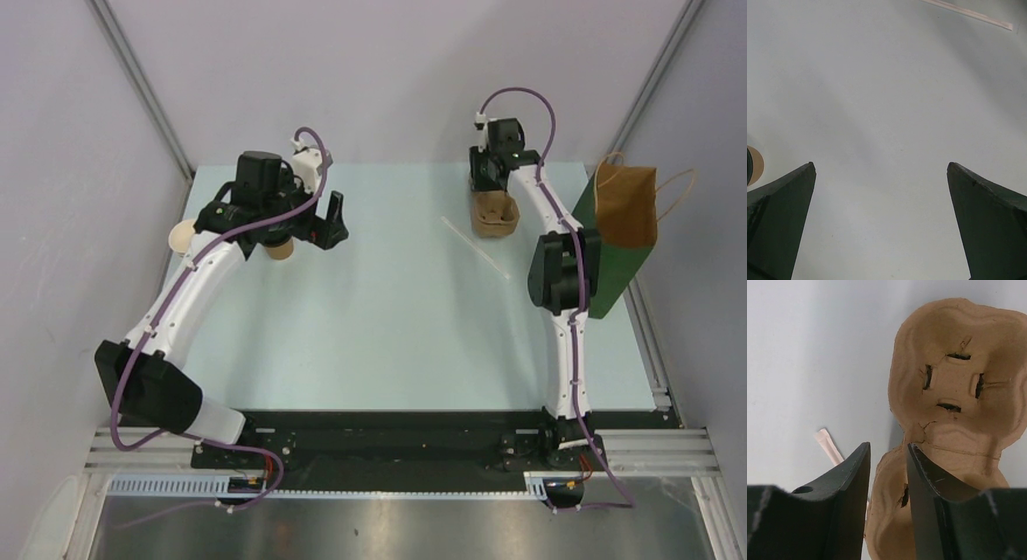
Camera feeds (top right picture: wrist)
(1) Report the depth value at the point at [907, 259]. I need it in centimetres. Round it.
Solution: 39 centimetres
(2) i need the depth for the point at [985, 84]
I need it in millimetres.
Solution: 441 millimetres
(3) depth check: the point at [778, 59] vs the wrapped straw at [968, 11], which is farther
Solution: the wrapped straw at [968, 11]
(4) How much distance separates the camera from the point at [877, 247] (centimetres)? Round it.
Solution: 38 centimetres
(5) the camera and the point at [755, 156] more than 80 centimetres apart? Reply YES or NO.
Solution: NO
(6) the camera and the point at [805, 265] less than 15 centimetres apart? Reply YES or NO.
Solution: NO
